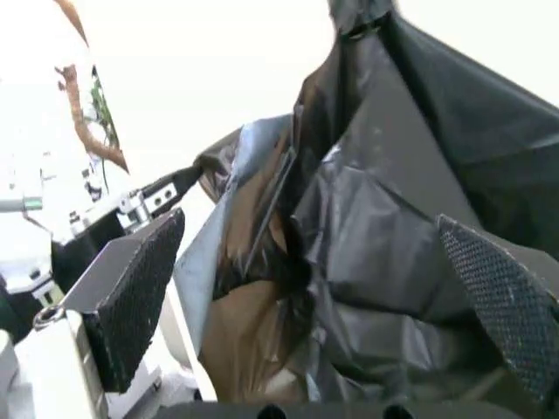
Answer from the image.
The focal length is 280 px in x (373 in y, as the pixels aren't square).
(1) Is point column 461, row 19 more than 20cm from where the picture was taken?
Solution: Yes
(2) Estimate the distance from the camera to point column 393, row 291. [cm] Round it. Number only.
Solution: 32
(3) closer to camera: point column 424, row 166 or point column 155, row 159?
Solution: point column 424, row 166
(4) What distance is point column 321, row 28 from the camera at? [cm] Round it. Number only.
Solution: 34
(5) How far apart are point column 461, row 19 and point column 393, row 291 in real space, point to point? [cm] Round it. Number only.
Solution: 22
